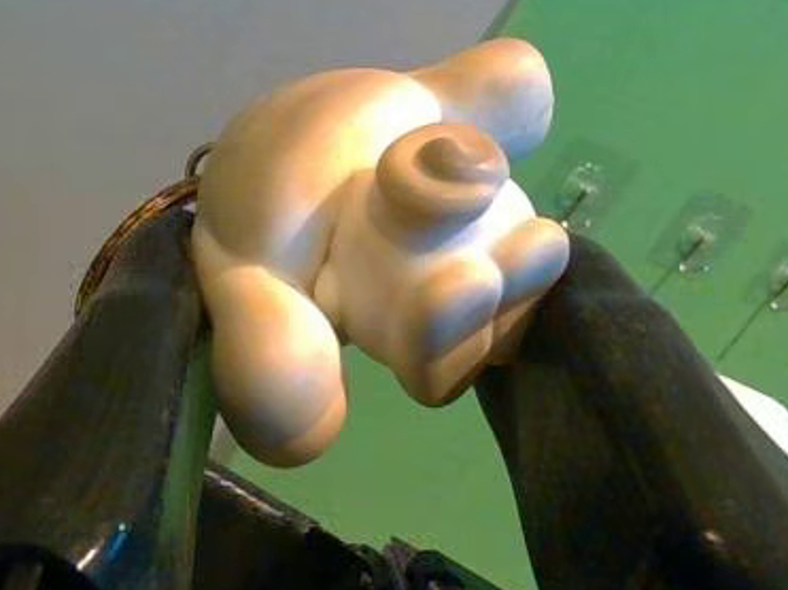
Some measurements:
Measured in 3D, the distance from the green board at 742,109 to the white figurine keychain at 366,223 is 0.438 m.
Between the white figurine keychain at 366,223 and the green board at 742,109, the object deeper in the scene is the green board.
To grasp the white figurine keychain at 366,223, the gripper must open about 0.034 m.
